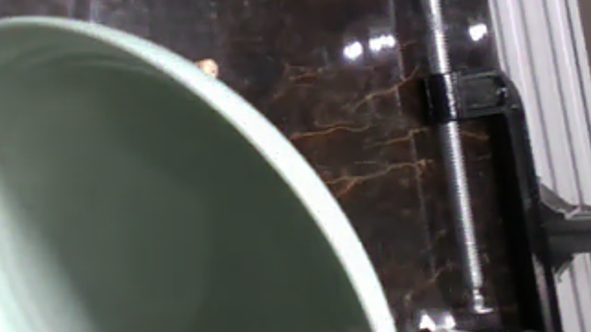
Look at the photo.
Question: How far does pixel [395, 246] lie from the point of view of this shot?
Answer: 60.8 cm.

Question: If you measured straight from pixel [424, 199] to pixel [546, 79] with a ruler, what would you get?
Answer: approx 23.7 cm

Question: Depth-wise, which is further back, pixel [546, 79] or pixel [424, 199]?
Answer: The more distant is pixel [546, 79].

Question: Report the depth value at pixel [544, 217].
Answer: Roughly 72.9 cm from the viewpoint.

